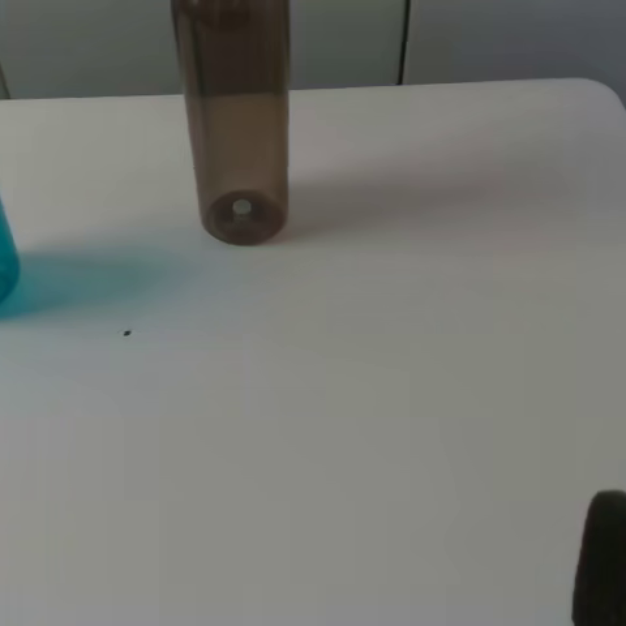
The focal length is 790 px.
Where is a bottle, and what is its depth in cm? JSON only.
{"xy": [232, 42], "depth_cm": 40.7}
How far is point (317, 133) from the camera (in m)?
0.604
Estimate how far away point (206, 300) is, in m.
0.490
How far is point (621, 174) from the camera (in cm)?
56.5
